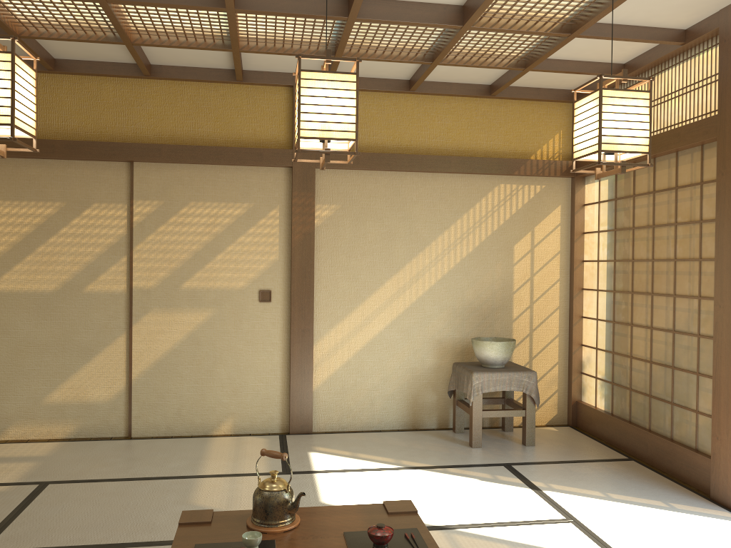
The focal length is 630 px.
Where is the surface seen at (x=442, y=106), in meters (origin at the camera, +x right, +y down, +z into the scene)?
(0.67, -1.45, 5.50)

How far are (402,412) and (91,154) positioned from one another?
3317 millimetres

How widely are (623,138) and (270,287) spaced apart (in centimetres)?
341

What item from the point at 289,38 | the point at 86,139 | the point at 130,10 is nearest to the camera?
the point at 130,10

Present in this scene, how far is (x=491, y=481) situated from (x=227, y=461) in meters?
1.85

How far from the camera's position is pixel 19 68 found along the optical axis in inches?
85.6

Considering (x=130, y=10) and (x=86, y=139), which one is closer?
(x=130, y=10)

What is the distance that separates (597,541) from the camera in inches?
128

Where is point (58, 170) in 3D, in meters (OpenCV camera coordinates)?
(-2.45, -0.82, 5.04)

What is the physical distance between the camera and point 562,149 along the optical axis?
5.68 m

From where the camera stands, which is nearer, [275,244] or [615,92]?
[615,92]

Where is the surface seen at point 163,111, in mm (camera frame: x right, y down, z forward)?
(-1636, -1317, 5134)

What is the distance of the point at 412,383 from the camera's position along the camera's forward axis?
18.0ft

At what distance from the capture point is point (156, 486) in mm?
3972

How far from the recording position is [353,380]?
5.41 metres

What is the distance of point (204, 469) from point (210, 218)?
201 cm

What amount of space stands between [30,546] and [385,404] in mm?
2973

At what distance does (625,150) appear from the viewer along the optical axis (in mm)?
2473

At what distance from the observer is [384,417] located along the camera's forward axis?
5460 mm

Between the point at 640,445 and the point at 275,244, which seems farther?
the point at 275,244

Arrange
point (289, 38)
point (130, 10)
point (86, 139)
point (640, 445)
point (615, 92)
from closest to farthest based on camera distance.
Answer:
point (615, 92)
point (130, 10)
point (289, 38)
point (640, 445)
point (86, 139)

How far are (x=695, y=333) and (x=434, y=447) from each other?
204cm

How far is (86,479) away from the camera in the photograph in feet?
13.5
